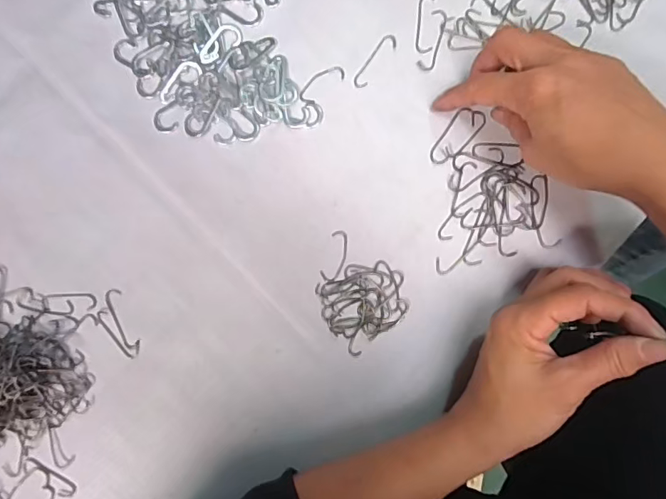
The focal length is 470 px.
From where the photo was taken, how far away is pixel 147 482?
324 millimetres

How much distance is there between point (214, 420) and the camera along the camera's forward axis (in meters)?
0.329

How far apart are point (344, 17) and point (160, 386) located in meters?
0.294

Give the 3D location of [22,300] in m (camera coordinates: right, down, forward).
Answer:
(-0.222, 0.037, 0.338)

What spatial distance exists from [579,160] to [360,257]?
0.147 meters

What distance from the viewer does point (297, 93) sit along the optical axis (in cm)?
33.7

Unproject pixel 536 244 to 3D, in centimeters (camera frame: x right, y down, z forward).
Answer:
(13.9, -0.3, 32.0)

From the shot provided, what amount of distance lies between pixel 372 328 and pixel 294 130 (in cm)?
15.0

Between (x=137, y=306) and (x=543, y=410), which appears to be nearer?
(x=543, y=410)

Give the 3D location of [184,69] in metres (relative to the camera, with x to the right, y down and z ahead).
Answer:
(-0.106, -0.129, 0.340)

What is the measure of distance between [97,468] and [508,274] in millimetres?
315

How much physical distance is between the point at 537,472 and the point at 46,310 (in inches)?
14.83

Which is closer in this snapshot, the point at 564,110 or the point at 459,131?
the point at 564,110

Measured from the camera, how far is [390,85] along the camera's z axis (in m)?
0.336

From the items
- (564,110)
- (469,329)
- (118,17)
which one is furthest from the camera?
(118,17)

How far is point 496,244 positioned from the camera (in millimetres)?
322

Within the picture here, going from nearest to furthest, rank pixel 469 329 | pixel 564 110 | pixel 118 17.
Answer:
pixel 564 110, pixel 469 329, pixel 118 17

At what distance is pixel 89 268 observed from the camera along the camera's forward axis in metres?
0.339

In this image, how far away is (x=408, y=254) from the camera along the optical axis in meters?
0.326

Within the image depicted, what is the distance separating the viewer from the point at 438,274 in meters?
0.323

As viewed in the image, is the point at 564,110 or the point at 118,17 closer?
the point at 564,110

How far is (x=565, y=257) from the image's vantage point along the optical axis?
1.041ft

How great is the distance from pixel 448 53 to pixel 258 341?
0.244 m
